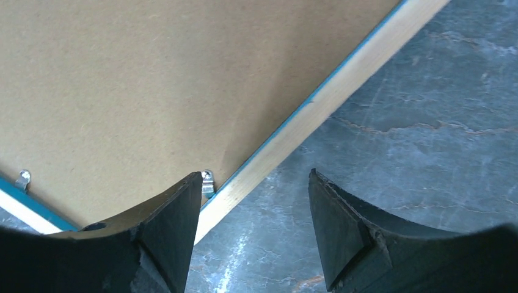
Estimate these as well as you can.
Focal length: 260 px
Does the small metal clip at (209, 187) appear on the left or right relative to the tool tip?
Left.
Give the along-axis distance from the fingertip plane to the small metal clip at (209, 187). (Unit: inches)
0.5 in.
